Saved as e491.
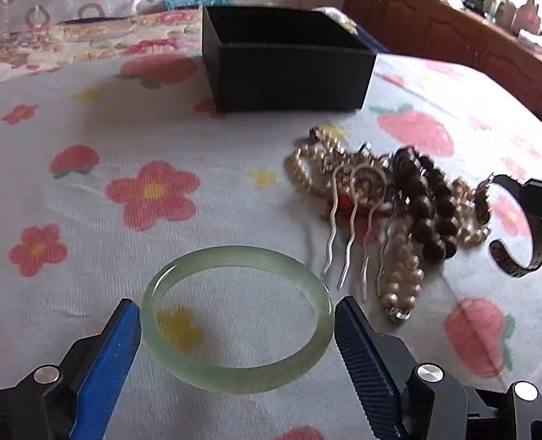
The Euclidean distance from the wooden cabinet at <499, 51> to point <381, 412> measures 160.7 cm.
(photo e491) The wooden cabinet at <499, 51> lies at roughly 113.8 cm from the camera.
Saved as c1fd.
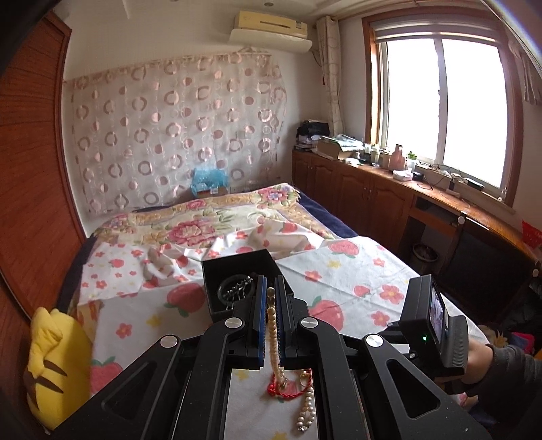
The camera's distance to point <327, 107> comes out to 201.2 cm.
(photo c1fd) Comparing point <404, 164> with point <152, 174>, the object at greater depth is point <152, 174>.
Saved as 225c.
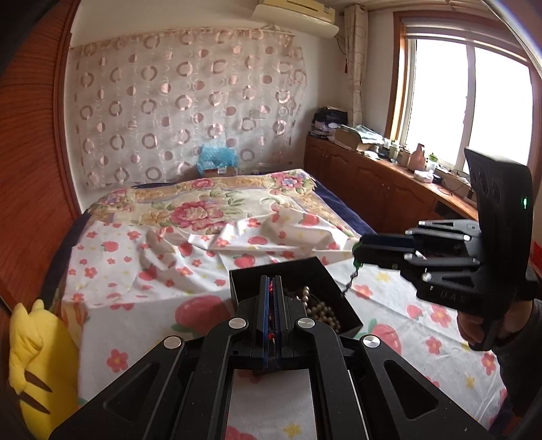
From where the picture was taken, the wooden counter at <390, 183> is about 132.2 cm away.
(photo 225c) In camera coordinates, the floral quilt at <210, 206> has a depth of 106.3 cm.
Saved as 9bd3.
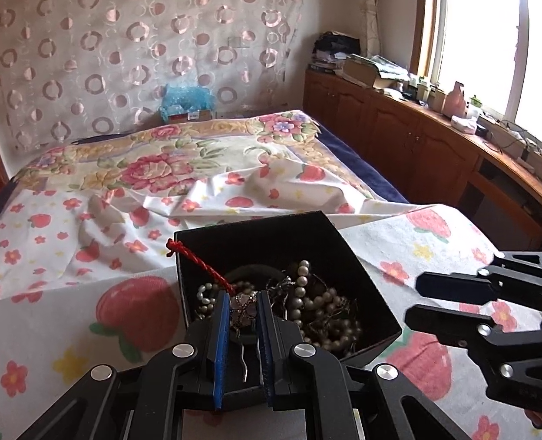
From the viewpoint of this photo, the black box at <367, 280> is 18.0 cm away.
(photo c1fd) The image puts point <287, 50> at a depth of 169.9 cm.
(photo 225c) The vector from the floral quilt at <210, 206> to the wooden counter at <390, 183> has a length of 123.9 cm.
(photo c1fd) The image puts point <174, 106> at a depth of 156.6 cm.
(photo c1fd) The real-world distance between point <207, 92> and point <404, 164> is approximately 189.1 cm.
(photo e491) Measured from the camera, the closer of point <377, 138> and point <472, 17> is point <377, 138>.
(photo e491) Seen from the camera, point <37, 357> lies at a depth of 12.3 cm.
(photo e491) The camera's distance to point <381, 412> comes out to 7.2 cm.
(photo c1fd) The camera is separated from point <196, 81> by 153.1 cm.
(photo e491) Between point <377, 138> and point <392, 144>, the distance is 1.3 cm.
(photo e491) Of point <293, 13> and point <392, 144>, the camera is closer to point <392, 144>.
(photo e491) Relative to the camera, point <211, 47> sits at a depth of 26.3 cm.
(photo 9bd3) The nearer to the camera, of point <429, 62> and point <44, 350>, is point <44, 350>.
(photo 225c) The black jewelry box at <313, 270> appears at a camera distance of 29.4 cm.
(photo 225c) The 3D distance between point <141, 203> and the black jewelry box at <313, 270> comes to 109.6 cm.
